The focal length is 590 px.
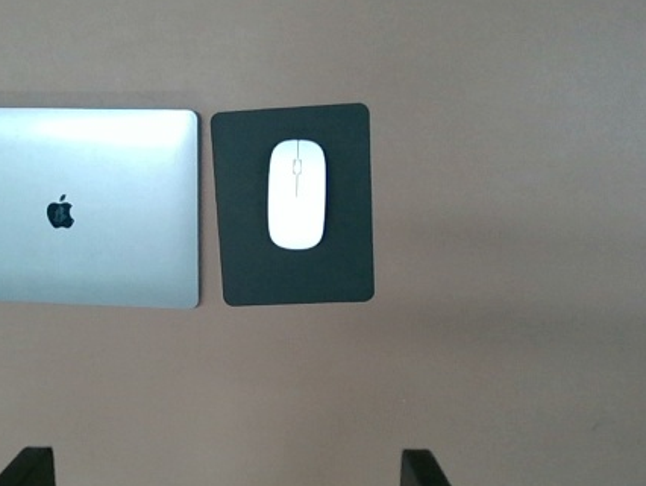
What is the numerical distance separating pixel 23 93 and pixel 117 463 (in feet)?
1.419

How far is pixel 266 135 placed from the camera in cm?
60.9

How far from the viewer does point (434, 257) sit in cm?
63.8

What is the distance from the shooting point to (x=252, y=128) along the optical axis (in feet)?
1.993

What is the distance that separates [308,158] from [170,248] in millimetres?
175

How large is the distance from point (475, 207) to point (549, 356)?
185 millimetres

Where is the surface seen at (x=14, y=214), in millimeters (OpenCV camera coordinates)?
(-337, -31, 610)

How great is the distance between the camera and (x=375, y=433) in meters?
0.670

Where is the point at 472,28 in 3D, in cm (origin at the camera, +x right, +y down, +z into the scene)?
(14.5, -21.1, 59.9)

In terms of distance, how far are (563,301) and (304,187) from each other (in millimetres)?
302

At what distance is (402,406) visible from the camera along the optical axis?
665mm

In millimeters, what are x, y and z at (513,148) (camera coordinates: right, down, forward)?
(191, -96, 620)

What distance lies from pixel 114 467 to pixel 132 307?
0.655ft

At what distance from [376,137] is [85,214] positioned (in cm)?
31.9

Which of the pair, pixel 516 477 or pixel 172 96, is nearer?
pixel 172 96

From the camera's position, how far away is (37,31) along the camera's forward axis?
23.00 inches

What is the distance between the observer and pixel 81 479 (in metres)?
0.670

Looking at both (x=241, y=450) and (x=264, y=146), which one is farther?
(x=241, y=450)

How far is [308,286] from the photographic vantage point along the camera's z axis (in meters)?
0.638

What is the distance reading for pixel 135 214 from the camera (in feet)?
2.010

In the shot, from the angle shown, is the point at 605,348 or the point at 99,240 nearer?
the point at 99,240
